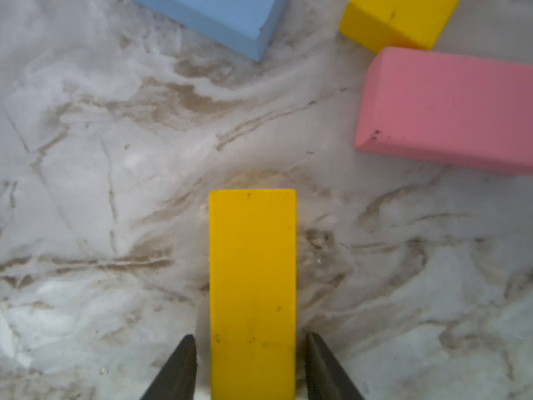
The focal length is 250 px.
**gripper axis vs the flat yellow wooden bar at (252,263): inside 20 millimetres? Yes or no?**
no

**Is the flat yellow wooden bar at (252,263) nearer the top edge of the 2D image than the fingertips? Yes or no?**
yes

